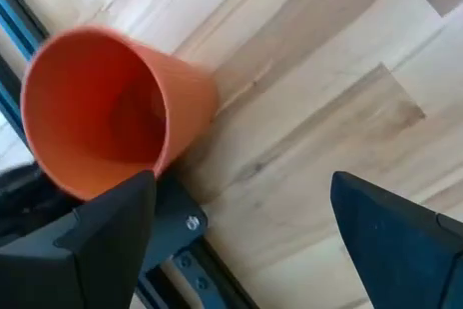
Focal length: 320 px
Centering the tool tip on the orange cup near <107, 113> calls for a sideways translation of 8.9 cm to the left.
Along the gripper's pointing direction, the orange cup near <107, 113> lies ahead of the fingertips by 11.8 cm.
